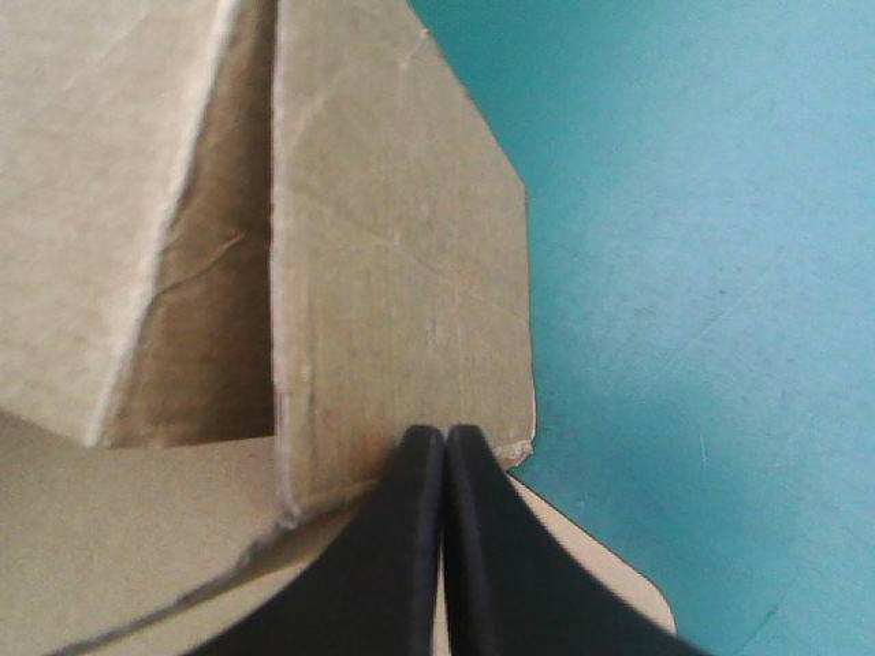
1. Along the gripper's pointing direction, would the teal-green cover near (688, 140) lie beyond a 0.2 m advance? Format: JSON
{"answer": false}
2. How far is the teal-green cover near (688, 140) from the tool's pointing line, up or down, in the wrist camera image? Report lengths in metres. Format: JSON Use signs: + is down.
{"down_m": -0.038}
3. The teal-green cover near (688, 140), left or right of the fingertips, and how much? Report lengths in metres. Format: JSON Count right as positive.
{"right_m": 0.092}
